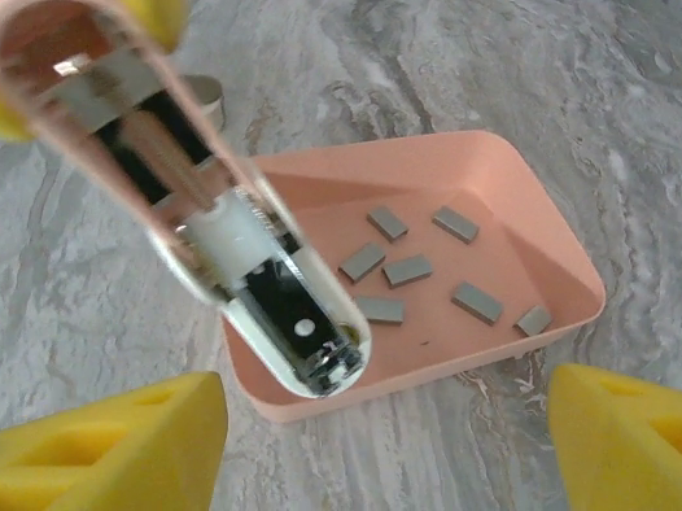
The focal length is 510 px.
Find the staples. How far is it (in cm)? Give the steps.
Location: (407, 270)
Edges: (387, 276), (430, 264)
Apparent size = √((430 − 387)² + (276 − 264)²) = 45 px
Physical size ≈ 2.6 cm
Distance = focal length × physical size / apparent size = 510 × 2.6 / 45 = 29.5 cm
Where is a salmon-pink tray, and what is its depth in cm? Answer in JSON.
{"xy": [406, 381], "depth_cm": 22.2}
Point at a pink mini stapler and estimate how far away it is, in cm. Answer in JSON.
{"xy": [224, 226], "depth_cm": 11.2}
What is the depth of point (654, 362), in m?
0.278
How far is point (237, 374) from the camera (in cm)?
19.5
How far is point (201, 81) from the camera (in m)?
0.321
